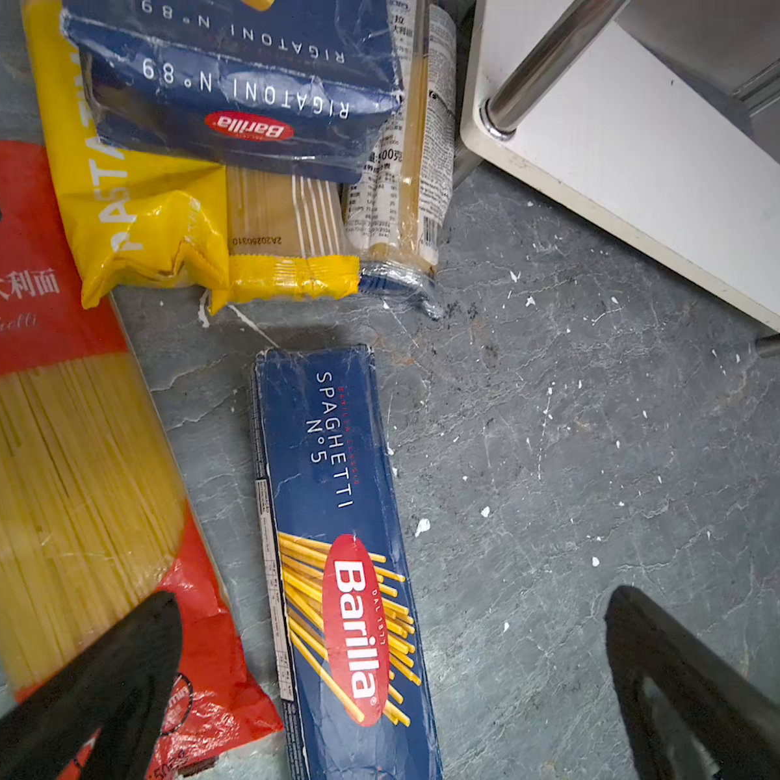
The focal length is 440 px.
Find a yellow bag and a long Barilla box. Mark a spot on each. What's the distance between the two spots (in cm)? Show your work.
Yellow bag: at (142, 207), depth ≈ 20.3 cm
Long Barilla box: at (354, 694), depth ≈ 21.0 cm
Difference in the image plane ≈ 23.8 cm
Depth difference = 21.0 - 20.3 = 0.7 cm
Total distance = sqrt(difference in the image plane^2 + depth difference^2) = sqrt(23.8^2 + 0.7^2) = 23.8 cm
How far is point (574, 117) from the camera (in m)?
0.34
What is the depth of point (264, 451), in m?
0.22
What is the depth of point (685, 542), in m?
0.40
